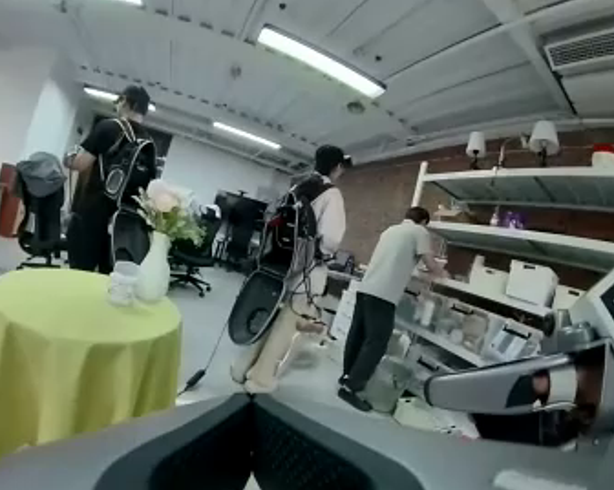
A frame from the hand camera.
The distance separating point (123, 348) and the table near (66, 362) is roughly 0.1 m.
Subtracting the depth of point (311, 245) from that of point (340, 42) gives 0.8 m.
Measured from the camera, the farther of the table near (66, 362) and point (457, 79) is point (457, 79).
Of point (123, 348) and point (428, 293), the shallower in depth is point (123, 348).
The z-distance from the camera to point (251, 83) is 3.3 m.
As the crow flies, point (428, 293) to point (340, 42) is 2.3 m.
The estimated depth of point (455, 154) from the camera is 3.0 m.
